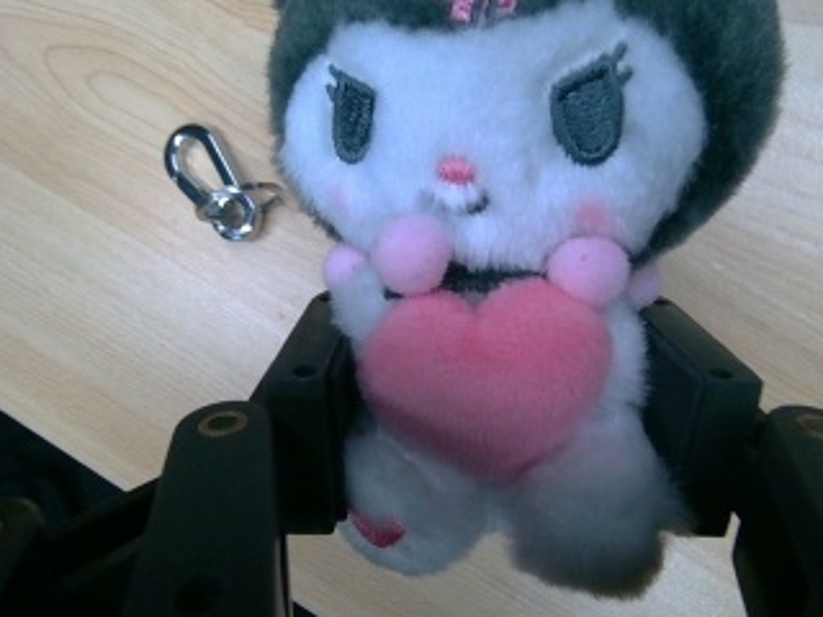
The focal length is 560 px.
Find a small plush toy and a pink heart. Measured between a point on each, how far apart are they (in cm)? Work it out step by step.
Small plush toy: at (520, 137), depth ≈ 7.0 cm
Pink heart: at (482, 376), depth ≈ 7.4 cm
Difference across the image ≈ 3.1 cm
Depth difference = 7.4 - 7.0 = 0.4 cm
Distance = sqrt(difference across the image^2 + depth difference^2) = sqrt(3.1^2 + 0.4^2) = 3.1 cm
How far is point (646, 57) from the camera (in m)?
0.069
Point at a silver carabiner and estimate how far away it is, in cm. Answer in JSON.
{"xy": [232, 206], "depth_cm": 19.8}
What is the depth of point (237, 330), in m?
0.208
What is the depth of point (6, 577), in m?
0.049
